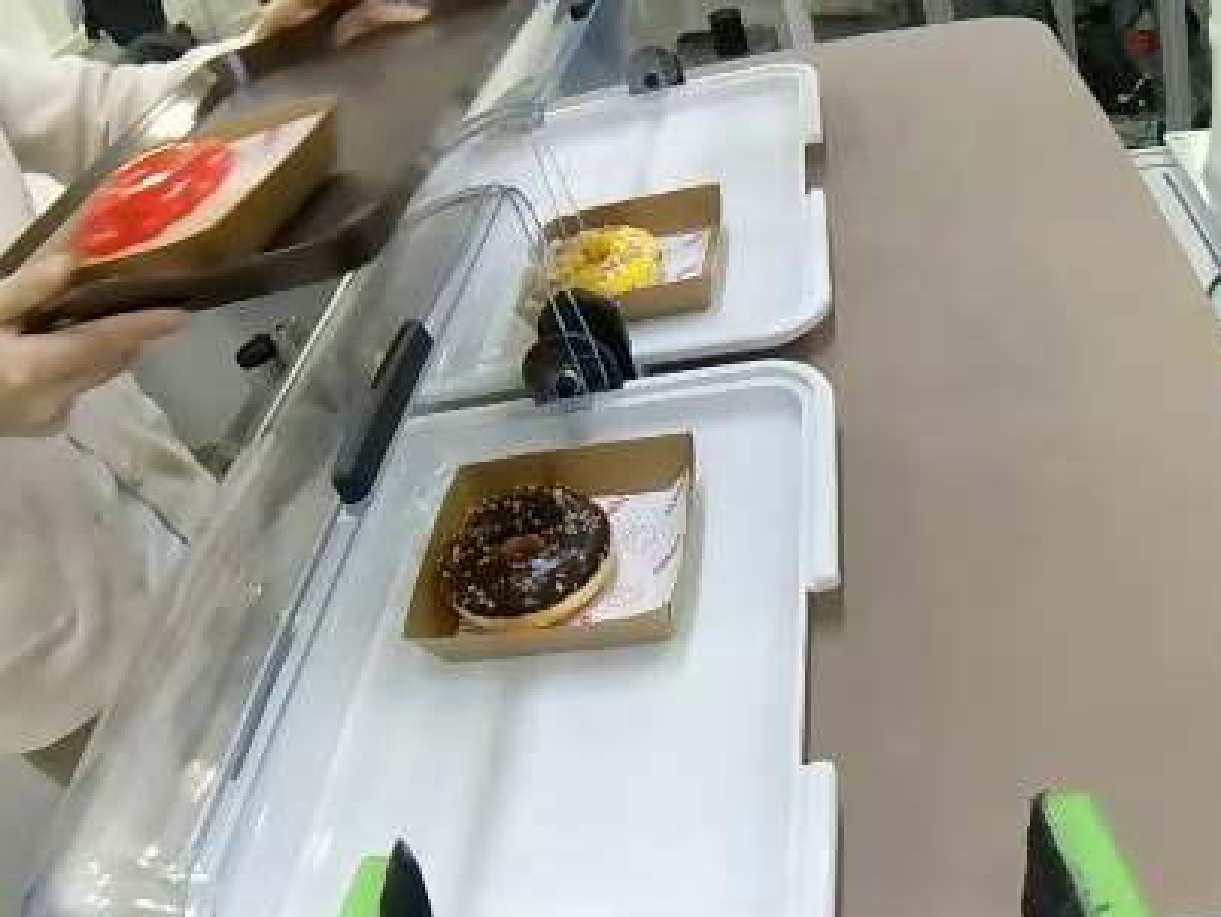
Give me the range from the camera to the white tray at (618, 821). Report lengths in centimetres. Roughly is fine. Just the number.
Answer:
46
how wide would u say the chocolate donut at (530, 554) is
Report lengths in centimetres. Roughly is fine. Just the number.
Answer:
9
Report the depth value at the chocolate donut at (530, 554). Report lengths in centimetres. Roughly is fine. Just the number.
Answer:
56
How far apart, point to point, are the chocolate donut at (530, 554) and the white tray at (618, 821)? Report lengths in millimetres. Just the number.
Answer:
157
